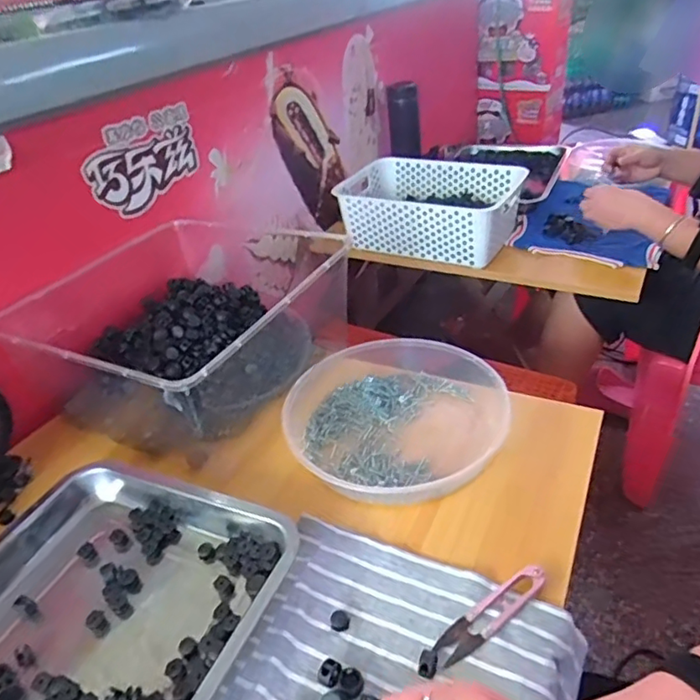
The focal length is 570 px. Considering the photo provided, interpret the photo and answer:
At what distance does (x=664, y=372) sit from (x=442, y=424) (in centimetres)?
58.6

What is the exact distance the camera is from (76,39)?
2.210 ft

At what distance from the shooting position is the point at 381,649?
415 mm

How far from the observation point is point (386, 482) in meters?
0.534

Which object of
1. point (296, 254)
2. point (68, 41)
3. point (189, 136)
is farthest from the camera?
point (296, 254)

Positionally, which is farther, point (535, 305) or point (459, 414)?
point (535, 305)

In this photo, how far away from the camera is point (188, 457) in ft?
1.936

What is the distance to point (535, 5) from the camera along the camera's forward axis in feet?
4.921

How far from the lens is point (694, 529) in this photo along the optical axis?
1.031 m

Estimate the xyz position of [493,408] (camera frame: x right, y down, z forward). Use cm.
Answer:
(15.4, 6.3, 60.1)

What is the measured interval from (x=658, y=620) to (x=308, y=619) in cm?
76.9

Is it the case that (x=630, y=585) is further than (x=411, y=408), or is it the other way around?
(x=630, y=585)

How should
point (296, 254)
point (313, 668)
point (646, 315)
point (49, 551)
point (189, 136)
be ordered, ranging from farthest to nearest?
1. point (296, 254)
2. point (646, 315)
3. point (189, 136)
4. point (49, 551)
5. point (313, 668)

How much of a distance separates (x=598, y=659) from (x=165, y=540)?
74.2cm

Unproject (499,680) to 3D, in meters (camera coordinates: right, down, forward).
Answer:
(0.102, 0.225, 0.384)

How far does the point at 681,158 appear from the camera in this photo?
99.4cm

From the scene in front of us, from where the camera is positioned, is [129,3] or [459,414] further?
[129,3]

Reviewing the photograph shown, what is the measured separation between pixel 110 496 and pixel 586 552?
845 millimetres

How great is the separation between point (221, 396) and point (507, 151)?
101.3 cm

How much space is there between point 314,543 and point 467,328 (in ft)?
3.681

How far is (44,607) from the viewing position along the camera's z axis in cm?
48.6

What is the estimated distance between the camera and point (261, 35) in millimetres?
1210

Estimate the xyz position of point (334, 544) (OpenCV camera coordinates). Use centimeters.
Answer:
(-1.3, 16.7, 48.9)
